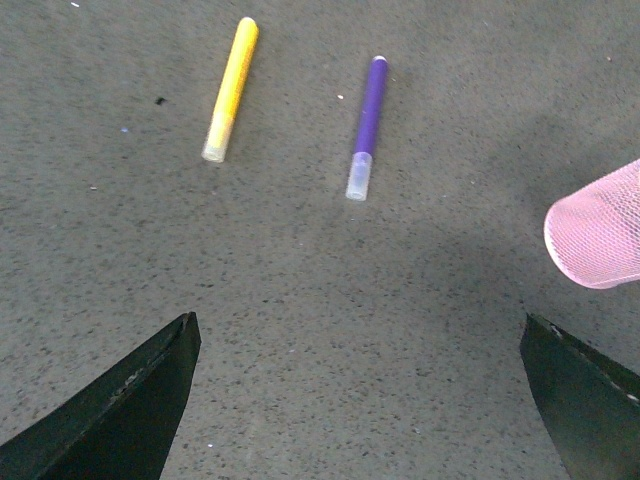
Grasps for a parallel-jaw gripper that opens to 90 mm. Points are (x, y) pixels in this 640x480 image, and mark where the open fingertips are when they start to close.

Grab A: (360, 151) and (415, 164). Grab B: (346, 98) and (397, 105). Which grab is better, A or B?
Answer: B

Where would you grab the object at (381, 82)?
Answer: [[344, 123], [389, 134]]

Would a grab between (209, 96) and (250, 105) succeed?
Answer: Yes

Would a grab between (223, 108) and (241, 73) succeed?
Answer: No

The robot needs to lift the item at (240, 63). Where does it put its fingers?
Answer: [[210, 85], [255, 95]]

